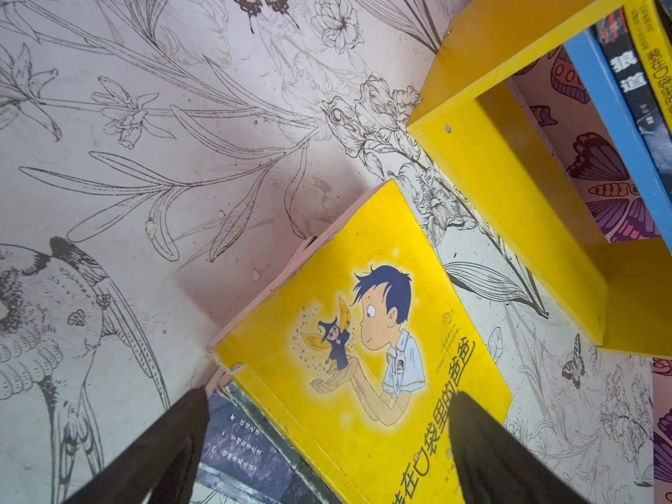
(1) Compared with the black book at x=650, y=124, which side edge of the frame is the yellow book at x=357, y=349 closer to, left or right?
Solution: Left
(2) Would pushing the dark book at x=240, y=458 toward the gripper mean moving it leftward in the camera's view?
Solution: No
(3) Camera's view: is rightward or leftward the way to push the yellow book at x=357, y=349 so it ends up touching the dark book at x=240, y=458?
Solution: Leftward
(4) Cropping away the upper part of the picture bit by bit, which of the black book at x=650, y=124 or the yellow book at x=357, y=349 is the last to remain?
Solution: The yellow book
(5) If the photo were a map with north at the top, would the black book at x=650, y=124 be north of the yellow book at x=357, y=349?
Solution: Yes
